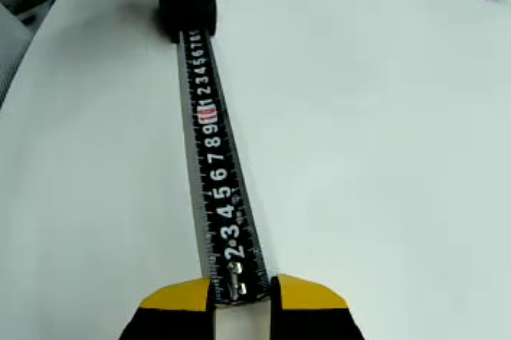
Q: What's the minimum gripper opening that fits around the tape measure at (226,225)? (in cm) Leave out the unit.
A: 3
